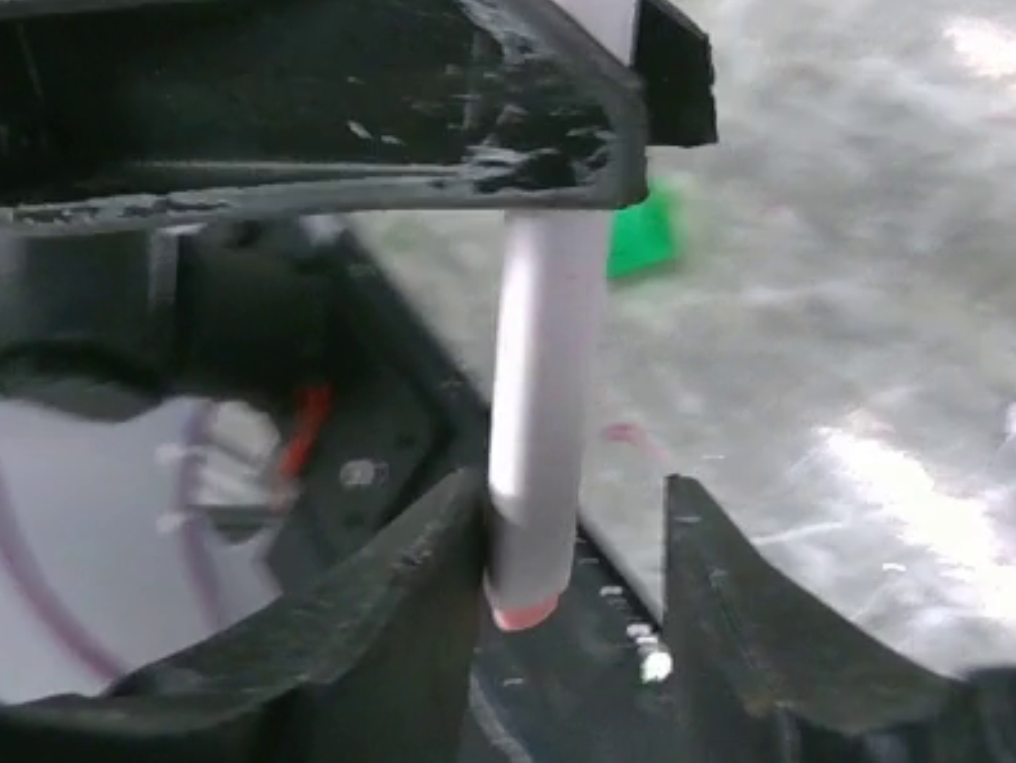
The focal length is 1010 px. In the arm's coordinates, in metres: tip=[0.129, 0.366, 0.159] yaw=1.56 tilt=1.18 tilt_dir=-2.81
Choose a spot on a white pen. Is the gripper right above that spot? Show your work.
White pen: pixel (554, 277)
Going straight down, the gripper lands at: (569, 500)
Offset right in the image ≈ 0.020 m
Offset up in the image ≈ 0.025 m
Image right, in the arm's axes = (cos(yaw), sin(yaw)) = (cos(1.56), sin(1.56)) = (0.011, 1.000)
Image up, in the arm's axes = (-sin(yaw), cos(yaw)) = (-1.000, 0.011)
Move = offset right × image right + offset up × image up = 0.020 × (0.011, 1.000) + 0.025 × (-1.000, 0.011) = (-0.025, 0.020) m
Goal = tip + move = (0.129, 0.366) + (-0.025, 0.020) = (0.104, 0.386) m
Distance to move = √((-0.025)² + 0.020²) = 0.032 m
Lined up (within 0.02 m)? 0.032 ≥ 0.02, so no
